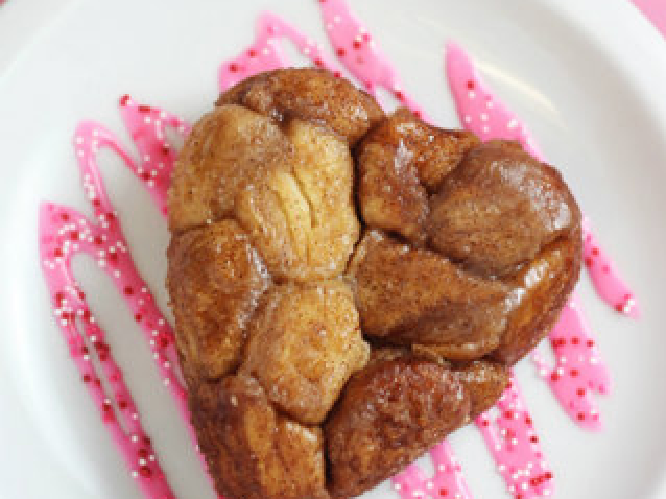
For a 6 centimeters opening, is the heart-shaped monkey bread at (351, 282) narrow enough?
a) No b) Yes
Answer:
a
